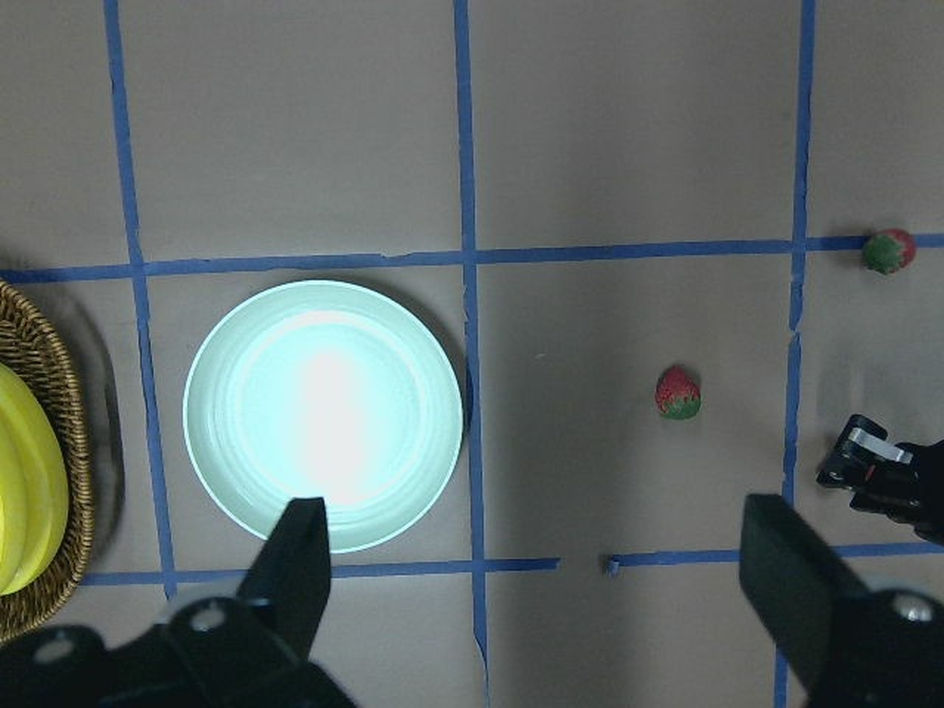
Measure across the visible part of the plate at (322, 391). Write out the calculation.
Real size: about 19.6 cm
Edge pixels: (185, 385), (458, 442)
Apparent size = sqrt((458 - 185)^2 + (442 - 385)^2) = 279 px
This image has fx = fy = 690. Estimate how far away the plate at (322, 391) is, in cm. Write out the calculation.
Depth = focal length * real size / apparent size = 690 * 19.6 / 279 = 48.5 cm
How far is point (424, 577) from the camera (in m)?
0.530
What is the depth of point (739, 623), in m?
0.541
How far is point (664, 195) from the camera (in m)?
0.489
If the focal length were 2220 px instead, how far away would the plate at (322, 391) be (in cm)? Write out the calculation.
Depth = focal length * real size / apparent size = 2220 * 19.6 / 279 = 156.0 cm
